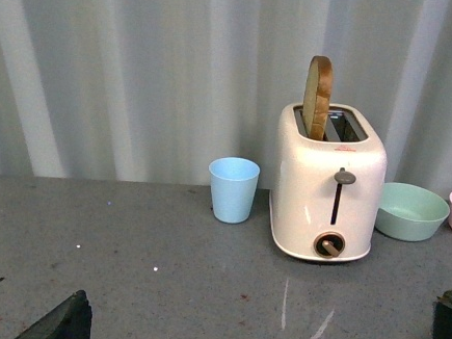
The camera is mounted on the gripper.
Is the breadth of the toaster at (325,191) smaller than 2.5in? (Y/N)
N

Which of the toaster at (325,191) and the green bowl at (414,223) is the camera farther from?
the green bowl

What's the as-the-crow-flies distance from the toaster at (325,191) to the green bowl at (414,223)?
7.5in

